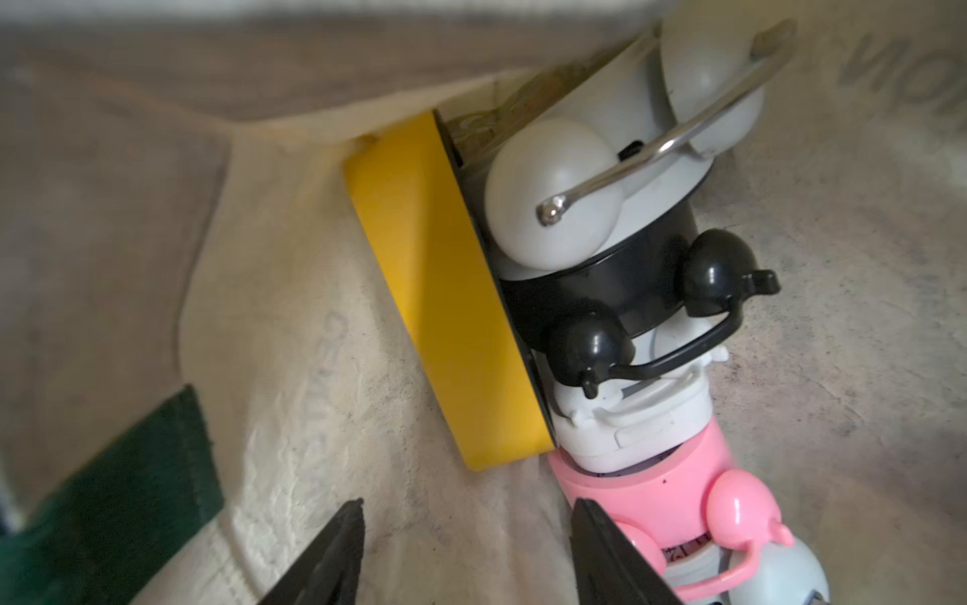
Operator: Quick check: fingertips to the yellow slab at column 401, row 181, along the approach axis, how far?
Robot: 3.0 inches.
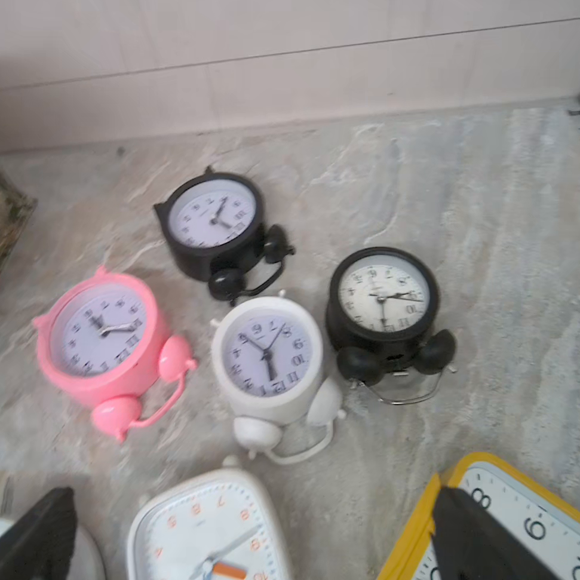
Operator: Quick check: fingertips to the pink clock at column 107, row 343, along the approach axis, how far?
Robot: 8.7 inches.
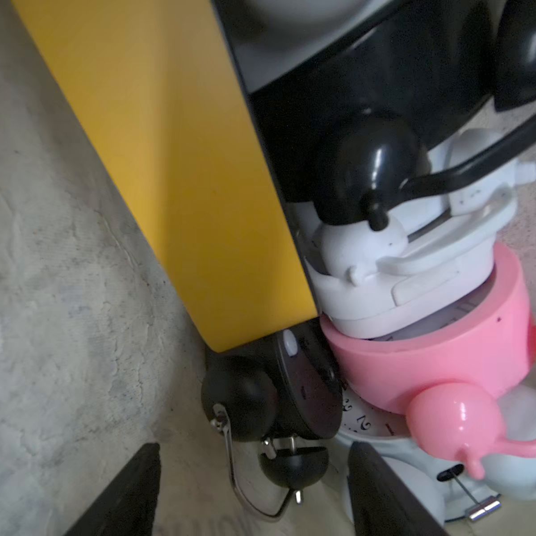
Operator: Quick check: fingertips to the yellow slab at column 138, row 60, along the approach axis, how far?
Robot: 1.1 inches.
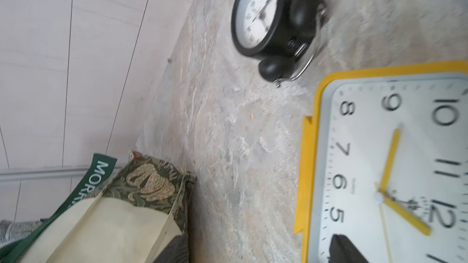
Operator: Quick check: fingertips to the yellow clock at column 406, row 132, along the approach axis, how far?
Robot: 2.9 inches.
